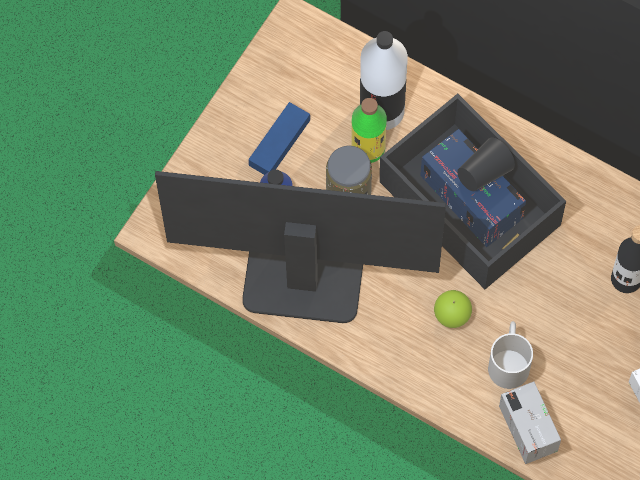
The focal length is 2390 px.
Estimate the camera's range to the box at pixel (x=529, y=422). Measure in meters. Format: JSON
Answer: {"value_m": 4.38}
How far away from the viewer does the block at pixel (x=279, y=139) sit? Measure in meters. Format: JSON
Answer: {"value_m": 4.64}
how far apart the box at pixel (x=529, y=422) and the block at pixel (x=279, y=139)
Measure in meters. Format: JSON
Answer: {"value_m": 0.75}
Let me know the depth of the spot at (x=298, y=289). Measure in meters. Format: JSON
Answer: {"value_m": 4.55}
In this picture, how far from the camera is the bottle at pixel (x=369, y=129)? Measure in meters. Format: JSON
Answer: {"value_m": 4.52}
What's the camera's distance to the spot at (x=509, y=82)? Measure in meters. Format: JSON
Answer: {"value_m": 5.15}
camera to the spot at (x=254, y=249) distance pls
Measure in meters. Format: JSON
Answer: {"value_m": 4.46}
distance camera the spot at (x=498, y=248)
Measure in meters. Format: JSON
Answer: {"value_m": 4.58}
